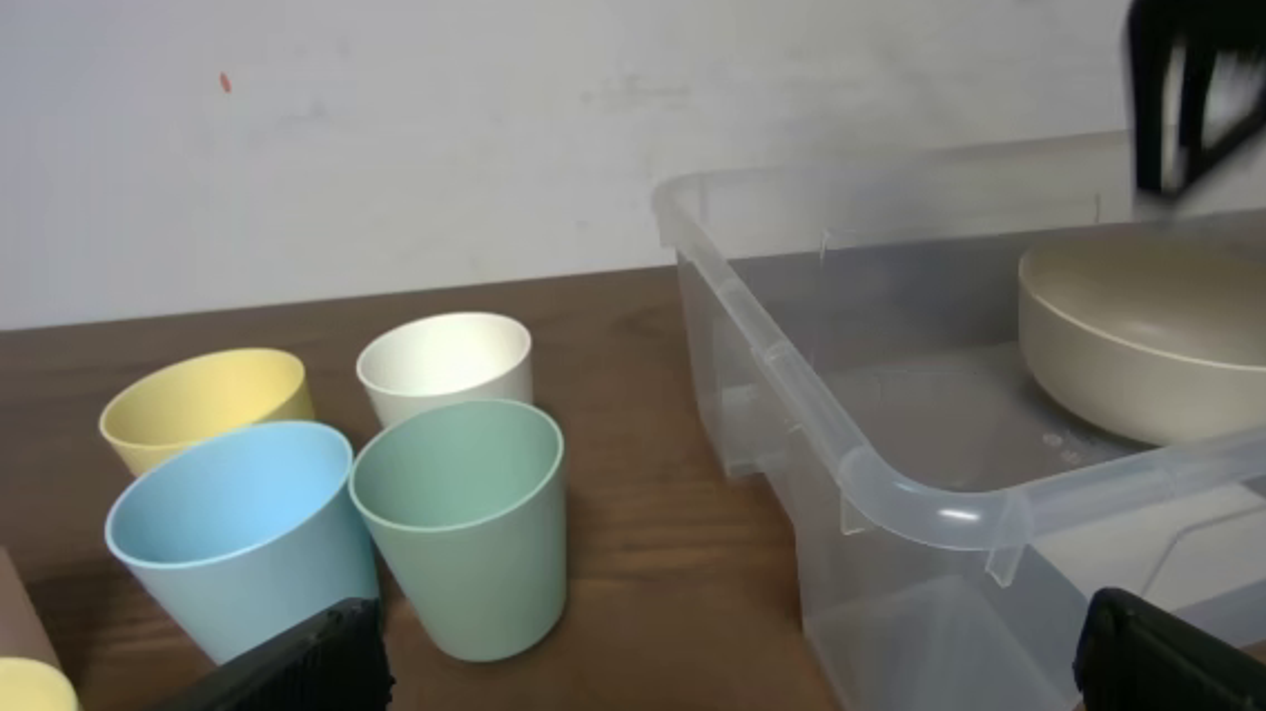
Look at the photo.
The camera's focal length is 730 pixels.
If you measured straight from the light blue cup at column 239, row 553 to the pale green cup at column 458, row 473 with a ruler, what would you get? approx 9.0 cm
Which lies at a shorter distance from the camera: the white cup at column 453, row 359 or the container at column 972, row 509? Going with the container.
is the pale green cup at column 458, row 473 thinner than 9.6 cm across
(Y/N) Y
Can you measure the container at column 972, row 509 to the white cup at column 453, row 359? Best guess: 28.1 cm.
